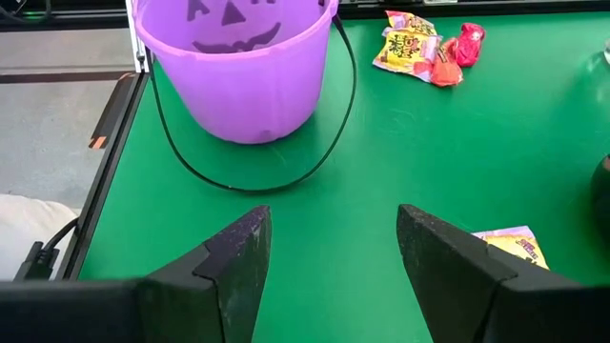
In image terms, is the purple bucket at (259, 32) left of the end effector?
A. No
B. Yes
B. Yes
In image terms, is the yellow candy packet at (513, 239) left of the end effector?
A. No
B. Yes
A. No
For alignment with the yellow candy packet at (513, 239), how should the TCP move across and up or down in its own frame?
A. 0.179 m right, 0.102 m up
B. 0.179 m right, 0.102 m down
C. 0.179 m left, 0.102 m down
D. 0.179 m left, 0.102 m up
B. 0.179 m right, 0.102 m down
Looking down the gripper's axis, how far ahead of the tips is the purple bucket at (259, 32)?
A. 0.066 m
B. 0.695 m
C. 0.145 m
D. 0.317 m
D. 0.317 m
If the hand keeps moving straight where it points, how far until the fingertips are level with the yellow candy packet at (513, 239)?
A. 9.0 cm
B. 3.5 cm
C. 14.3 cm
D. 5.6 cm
C. 14.3 cm
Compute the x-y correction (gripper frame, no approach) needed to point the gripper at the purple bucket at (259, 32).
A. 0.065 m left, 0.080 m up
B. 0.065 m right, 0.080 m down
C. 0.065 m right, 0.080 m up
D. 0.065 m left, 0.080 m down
A. 0.065 m left, 0.080 m up
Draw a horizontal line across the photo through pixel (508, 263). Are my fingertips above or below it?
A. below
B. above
B. above
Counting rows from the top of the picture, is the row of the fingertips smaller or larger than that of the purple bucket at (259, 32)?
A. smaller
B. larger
B. larger
